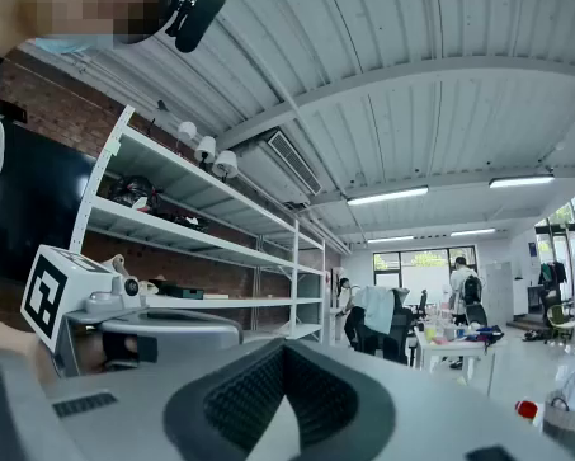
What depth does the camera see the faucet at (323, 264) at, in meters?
No faucet in view

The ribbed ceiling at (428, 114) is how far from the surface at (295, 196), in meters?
2.04

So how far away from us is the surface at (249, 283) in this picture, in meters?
2.42

